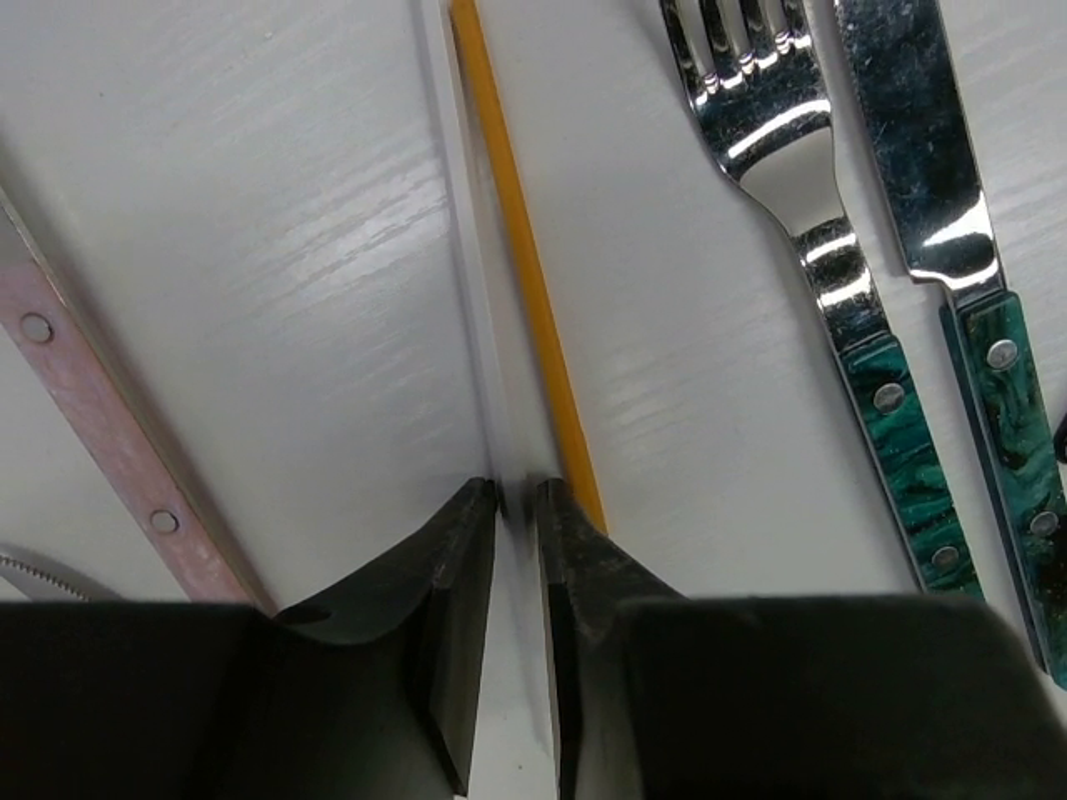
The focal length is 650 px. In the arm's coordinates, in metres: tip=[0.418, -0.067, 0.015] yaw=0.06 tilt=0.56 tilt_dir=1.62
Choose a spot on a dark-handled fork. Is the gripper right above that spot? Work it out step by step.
Dark-handled fork: at (757, 100)
Spot straight below the gripper: (512, 480)
Offset right in the picture ~ 0.047 m
Offset up in the picture ~ 0.078 m
Picture right, in the arm's axes = (cos(yaw), sin(yaw)) = (cos(0.06), sin(0.06)) = (0.998, 0.060)
Picture up, in the arm's axes = (-sin(yaw), cos(yaw)) = (-0.060, 0.998)
Move = offset right * picture right + offset up * picture up = 0.047 * (0.998, 0.060) + 0.078 * (-0.060, 0.998) = (0.042, 0.081) m
Goal = tip + move = (0.418, -0.067) + (0.042, 0.081) = (0.460, 0.014) m
Distance to move = sqrt(0.042**2 + 0.081**2) = 0.091 m
Lined up (within 0.02 m)? 0.091 >= 0.02, so no
